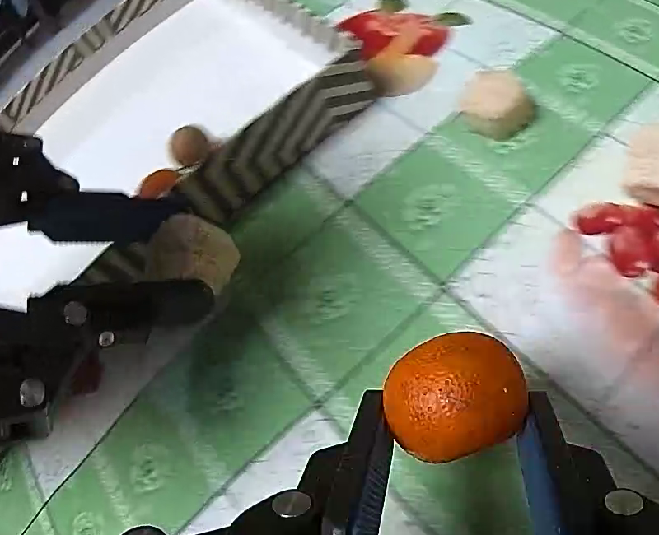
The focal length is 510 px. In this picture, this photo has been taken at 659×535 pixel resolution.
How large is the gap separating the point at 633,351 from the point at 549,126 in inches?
4.12

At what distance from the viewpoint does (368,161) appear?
8.66 inches

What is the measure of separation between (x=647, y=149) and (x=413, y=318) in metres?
0.10

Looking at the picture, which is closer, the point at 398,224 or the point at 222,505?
the point at 222,505

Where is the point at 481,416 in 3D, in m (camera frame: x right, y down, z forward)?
(0.031, 0.031, 0.098)

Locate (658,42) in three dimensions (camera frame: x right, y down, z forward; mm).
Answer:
(158, -117, 198)

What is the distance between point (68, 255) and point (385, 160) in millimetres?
183

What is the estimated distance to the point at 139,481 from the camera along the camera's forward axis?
18.4cm

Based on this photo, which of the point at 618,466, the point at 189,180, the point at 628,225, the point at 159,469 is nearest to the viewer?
the point at 618,466

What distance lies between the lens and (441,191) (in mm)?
198

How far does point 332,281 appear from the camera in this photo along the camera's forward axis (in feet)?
0.64

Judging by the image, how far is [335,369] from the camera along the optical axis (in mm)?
177

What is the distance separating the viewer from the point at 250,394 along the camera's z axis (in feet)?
0.60

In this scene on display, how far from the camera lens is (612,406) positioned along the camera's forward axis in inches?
5.33

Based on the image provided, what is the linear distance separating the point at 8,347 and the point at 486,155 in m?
0.18

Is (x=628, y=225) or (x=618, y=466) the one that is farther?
(x=628, y=225)

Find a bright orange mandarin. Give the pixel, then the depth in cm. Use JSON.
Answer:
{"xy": [455, 407], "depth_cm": 9.9}

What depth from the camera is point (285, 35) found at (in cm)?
27.1
